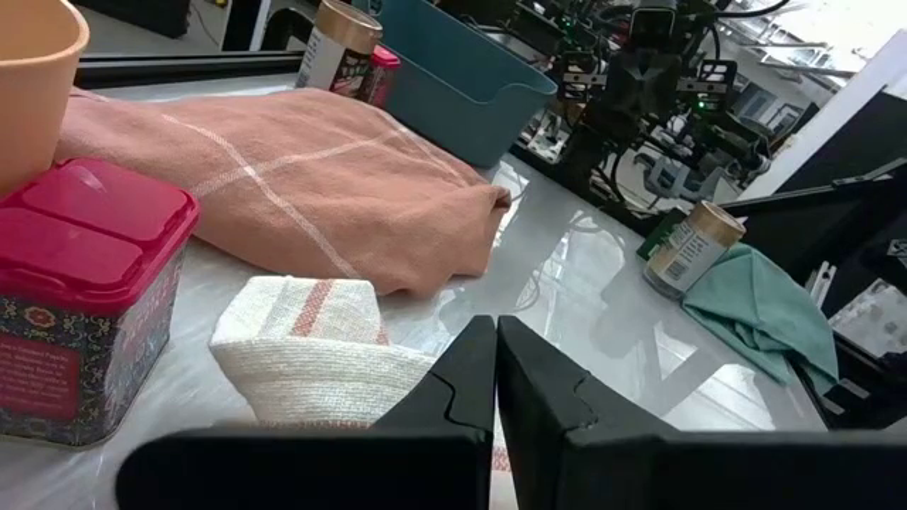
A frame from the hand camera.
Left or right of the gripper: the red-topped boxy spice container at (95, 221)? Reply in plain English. Left for the red-topped boxy spice container.
